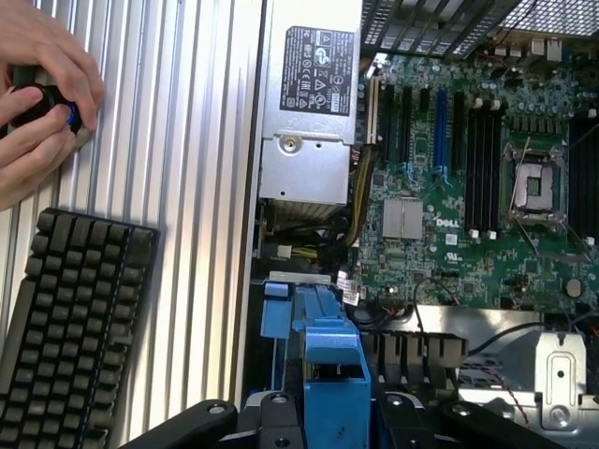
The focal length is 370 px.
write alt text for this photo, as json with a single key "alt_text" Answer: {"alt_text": "overhead view of an open computer case with a green circuit board, beside a dark keyboard and a pair of hands holding a small dark object"}
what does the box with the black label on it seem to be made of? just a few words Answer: silvery sheet metal
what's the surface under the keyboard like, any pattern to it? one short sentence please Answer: it has straight parallel ridges running along it.
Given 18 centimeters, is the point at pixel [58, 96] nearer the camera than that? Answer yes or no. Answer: No
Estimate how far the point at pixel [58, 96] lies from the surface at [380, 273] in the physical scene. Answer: Around 39 centimeters, point to point.
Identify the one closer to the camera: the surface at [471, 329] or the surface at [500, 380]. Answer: The surface at [500, 380] is closer.
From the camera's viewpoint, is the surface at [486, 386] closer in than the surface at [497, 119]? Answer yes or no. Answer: Yes
